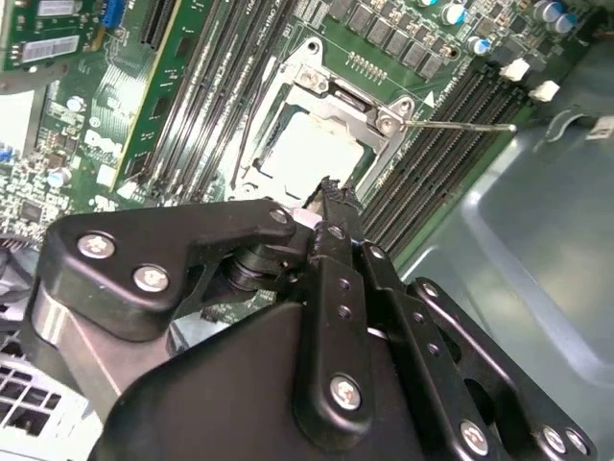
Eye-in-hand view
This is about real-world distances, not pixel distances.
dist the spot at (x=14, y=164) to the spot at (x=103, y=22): 10cm
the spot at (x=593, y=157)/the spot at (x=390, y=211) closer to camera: the spot at (x=593, y=157)
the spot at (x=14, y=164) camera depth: 21cm
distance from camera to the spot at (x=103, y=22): 17cm
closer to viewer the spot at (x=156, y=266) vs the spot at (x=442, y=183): the spot at (x=156, y=266)
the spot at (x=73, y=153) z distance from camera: 21cm
